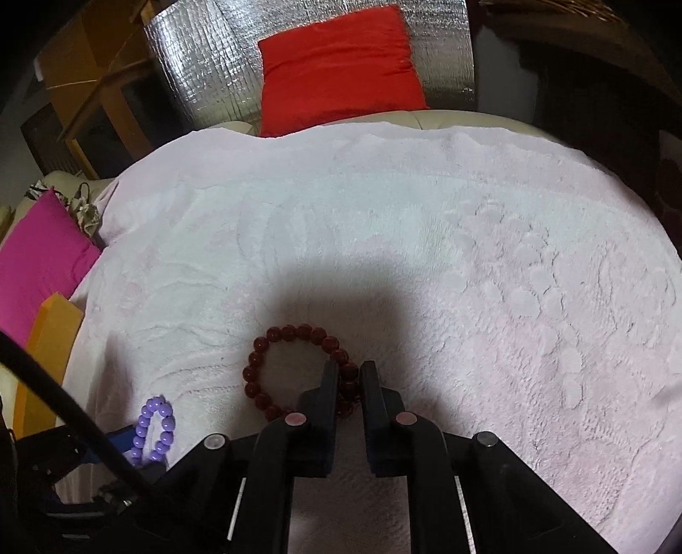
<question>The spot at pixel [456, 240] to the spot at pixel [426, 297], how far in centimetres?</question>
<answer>5.3 cm.</answer>
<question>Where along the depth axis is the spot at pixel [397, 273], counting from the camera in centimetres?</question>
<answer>16.2 cm.</answer>
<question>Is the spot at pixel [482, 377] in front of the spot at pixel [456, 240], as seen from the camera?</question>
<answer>Yes.</answer>
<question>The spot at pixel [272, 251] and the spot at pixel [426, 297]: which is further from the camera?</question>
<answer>The spot at pixel [272, 251].</answer>
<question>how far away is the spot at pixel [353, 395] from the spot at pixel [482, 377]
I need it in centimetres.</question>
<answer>6.7 cm.</answer>
